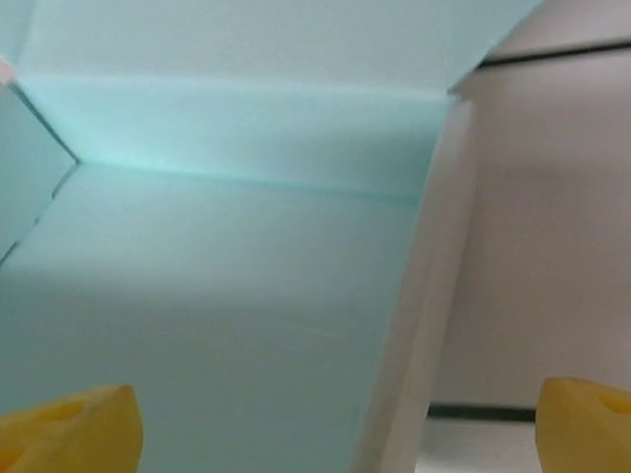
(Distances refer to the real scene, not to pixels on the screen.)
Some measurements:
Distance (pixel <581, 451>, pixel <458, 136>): 64 millimeters.
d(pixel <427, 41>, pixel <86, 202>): 132 millimeters.
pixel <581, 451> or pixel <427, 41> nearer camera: Pixel <581, 451>.
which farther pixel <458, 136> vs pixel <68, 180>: Pixel <68, 180>.
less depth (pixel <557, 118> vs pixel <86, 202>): Pixel <557, 118>.
